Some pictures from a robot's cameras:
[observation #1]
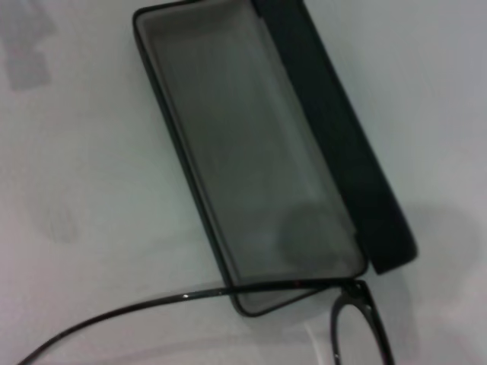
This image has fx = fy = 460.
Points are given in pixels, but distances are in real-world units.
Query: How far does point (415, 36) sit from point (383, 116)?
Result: approximately 67 mm
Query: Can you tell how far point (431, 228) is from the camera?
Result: approximately 286 mm
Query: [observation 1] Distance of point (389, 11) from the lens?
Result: approximately 320 mm
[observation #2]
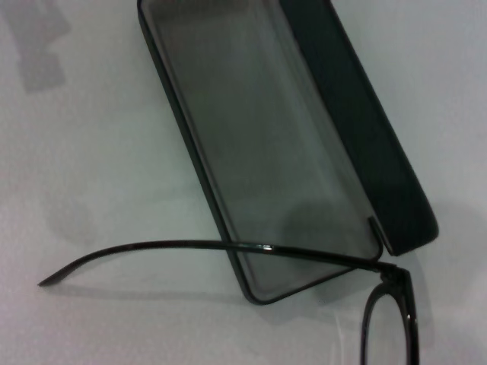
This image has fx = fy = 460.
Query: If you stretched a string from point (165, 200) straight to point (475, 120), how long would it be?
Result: approximately 184 mm
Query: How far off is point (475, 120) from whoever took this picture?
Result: approximately 269 mm
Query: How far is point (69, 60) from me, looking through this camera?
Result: approximately 225 mm
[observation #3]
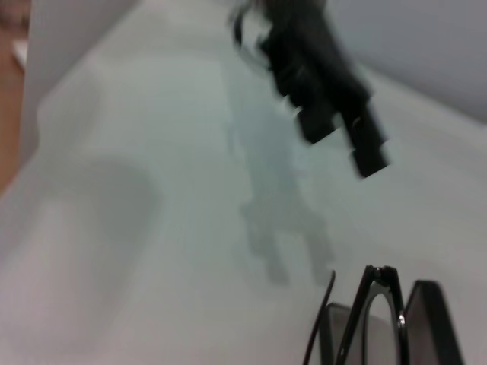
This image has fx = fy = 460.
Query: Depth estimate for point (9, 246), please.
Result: approximately 413 mm
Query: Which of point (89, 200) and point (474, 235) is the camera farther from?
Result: point (474, 235)
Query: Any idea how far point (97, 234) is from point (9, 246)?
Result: approximately 74 mm
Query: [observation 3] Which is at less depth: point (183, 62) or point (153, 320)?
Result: point (153, 320)
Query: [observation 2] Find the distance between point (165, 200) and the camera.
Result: approximately 220 mm
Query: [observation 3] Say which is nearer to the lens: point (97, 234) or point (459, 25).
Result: point (97, 234)
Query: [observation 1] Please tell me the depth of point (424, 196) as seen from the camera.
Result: approximately 291 mm
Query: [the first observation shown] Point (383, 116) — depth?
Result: approximately 300 mm
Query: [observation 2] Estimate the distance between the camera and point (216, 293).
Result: approximately 217 mm
